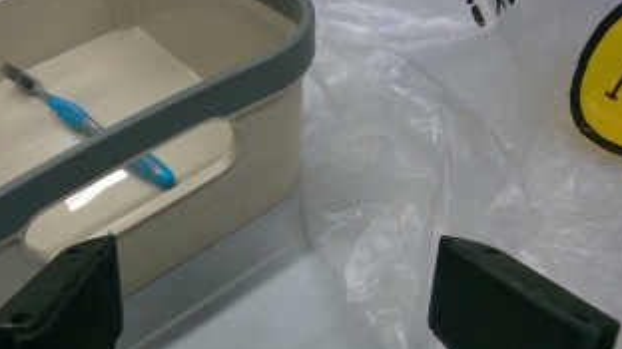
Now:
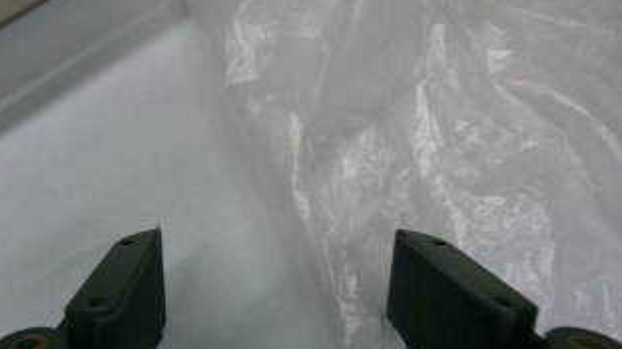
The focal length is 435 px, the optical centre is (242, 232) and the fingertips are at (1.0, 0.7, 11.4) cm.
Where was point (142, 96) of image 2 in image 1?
[284, 305]
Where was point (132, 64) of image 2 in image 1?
[276, 284]
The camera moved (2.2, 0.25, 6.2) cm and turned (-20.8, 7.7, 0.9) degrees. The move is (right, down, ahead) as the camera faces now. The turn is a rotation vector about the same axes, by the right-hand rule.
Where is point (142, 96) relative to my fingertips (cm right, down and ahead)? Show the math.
Match in image 1: (284, 305)
Lens distortion: small
Corrected for the turn = (284, 305) rotated by (20.8, -7.7, -0.9) degrees = (225, 145)
Shift in x = 225 - 142 = 83 px
Pixels from centre = 225 - 242 = -17 px
Depth = (focal length · move right - pixels from centre · move ahead) / shift = (435 · 2.2 - (-17) · 6.2) / 83 = (957 - (-105.4)) / 83 = 1062.4 / 83 = 12.8 cm
Right of the camera = (x - centre x) · depth / focal length = (142 - 242) · 12.8 / 435 = -2.9 cm
Down from the camera = (y - centre y) · depth / focal length = (96 - 232) · 12.8 / 435 = -4.0 cm
Offset = (right, down, depth) - fingertips = (-2.9, -4.0, 12.8) - (1.0, 0.7, 11.4) = (-3.9, -4.7, 1.4) cm
Is that point where the fingertips would close? no
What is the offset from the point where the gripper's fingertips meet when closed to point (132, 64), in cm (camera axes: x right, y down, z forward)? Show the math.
Match in image 1: (276, 284)
Lens distortion: small
Corrected for the turn = (276, 284) rotated by (20.8, -7.7, -0.9) degrees = (216, 123)
Shift in x = 216 - 132 = 84 px
Pixels from centre = 216 - 242 = -26 px
Depth = (focal length · move right - pixels from centre · move ahead) / shift = (435 · 2.2 - (-26) · 6.2) / 84 = (957 - (-161.2)) / 84 = 1118.2 / 84 = 13.3 cm
Right of the camera = (x - centre x) · depth / focal length = (132 - 242) · 13.3 / 435 = -3.4 cm
Down from the camera = (y - centre y) · depth / focal length = (64 - 232) · 13.3 / 435 = -5.1 cm
Offset = (right, down, depth) - fingertips = (-3.4, -5.1, 13.3) - (1.0, 0.7, 11.4) = (-4.4, -5.8, 1.9) cm
Is that point where the fingertips would close? no
